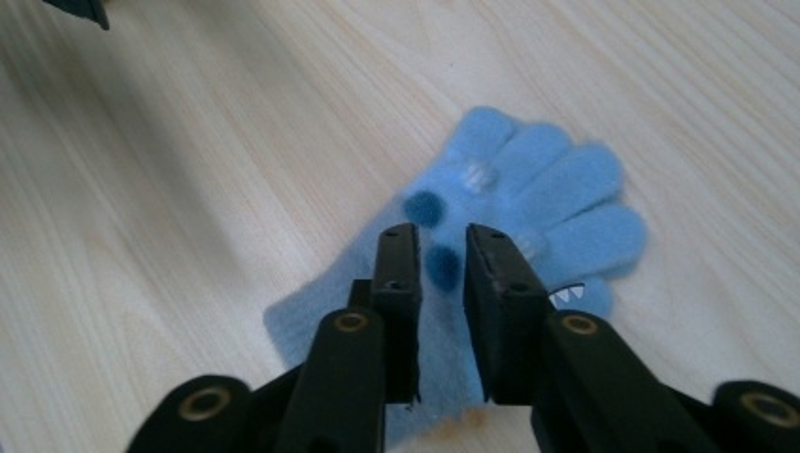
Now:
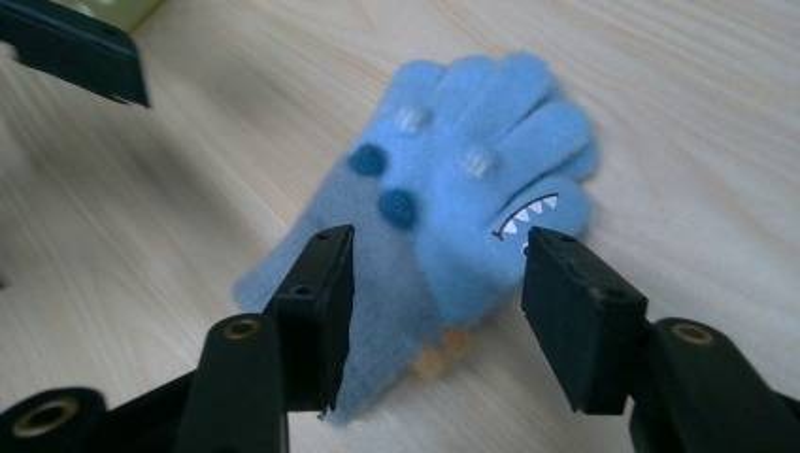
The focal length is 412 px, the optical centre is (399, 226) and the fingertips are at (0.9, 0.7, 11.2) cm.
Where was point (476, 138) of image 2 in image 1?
[531, 219]
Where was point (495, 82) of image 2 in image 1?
[567, 167]
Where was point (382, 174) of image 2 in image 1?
[436, 226]
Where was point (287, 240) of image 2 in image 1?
[328, 278]
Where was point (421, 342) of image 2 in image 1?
[443, 415]
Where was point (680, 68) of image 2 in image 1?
[722, 181]
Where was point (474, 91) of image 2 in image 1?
[543, 168]
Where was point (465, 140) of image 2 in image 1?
[521, 219]
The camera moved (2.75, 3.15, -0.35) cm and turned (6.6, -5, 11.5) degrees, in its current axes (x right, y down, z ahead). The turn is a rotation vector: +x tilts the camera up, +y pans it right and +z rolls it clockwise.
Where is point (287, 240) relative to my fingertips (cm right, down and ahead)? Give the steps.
Same point in image 1: (328, 278)
Lens distortion: small
Without the rotation = (328, 278) rotated by (-6.6, 5, -11.5) degrees = (380, 336)
Parallax in y = 336 - 240 = 96 px
Pixels from centre = 336 - 226 = 110 px
Depth = (focal length * move down - pixels from centre * move ahead) / parallax = (412 * 3.15 - 110 * (-0.35)) / 96 = (1297.8 - (-38.5)) / 96 = 1336.3 / 96 = 13.9 cm
Right of the camera = (x - centre x) * depth / focal length = (287 - 399) * 13.9 / 412 = -3.8 cm
Down from the camera = (y - centre y) * depth / focal length = (240 - 226) * 13.9 / 412 = 0.5 cm
Offset = (right, down, depth) - fingertips = (-3.8, 0.5, 13.9) - (0.9, 0.7, 11.2) = (-4.7, -0.2, 2.7) cm
If I closed now, would that point be between the fingertips? no
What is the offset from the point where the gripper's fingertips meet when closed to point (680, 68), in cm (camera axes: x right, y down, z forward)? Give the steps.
Same point in image 1: (722, 181)
Lens distortion: small
Without the rotation = (722, 181) rotated by (-6.6, 5, -11.5) degrees = (766, 156)
Parallax in y = 156 - 68 = 88 px
Pixels from centre = 156 - 226 = -70 px
Depth = (focal length * move down - pixels from centre * move ahead) / parallax = (412 * 3.15 - (-70) * (-0.35)) / 88 = (1297.8 - 24.5) / 88 = 1273.3 / 88 = 14.5 cm
Right of the camera = (x - centre x) * depth / focal length = (680 - 399) * 14.5 / 412 = 9.9 cm
Down from the camera = (y - centre y) * depth / focal length = (68 - 226) * 14.5 / 412 = -5.6 cm
Offset = (right, down, depth) - fingertips = (9.9, -5.6, 14.5) - (0.9, 0.7, 11.2) = (9.0, -6.3, 3.3) cm
If I closed now, would that point be between the fingertips? no
